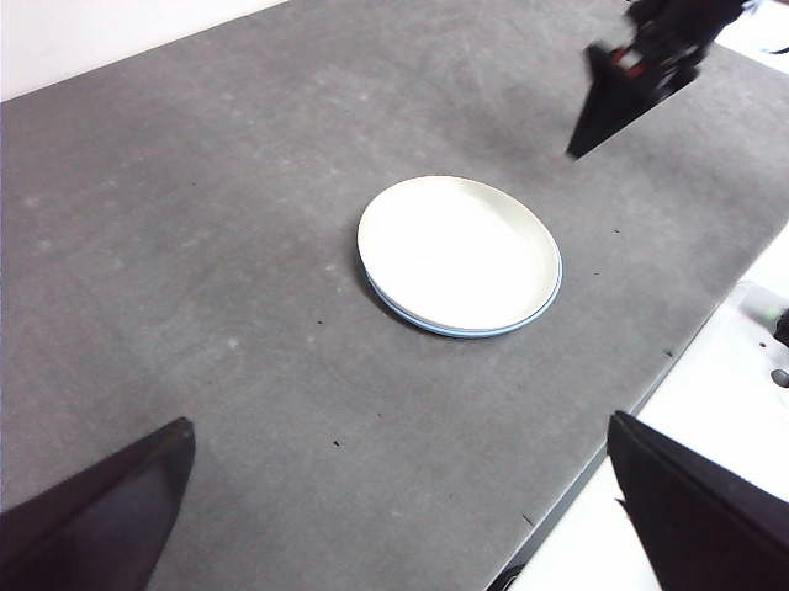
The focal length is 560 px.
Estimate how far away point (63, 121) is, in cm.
68.0
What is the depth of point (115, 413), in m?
0.456
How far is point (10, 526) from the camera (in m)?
0.080
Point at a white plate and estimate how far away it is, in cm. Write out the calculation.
Pixel: (460, 251)
Edges: (359, 257), (560, 257)
Size in the image = 560 - 359 = 201 px
True size ≈ 19.9 cm
Distance from the camera = focal length · true size / size in the image = 560 · 19.9 / 201 = 55.4 cm
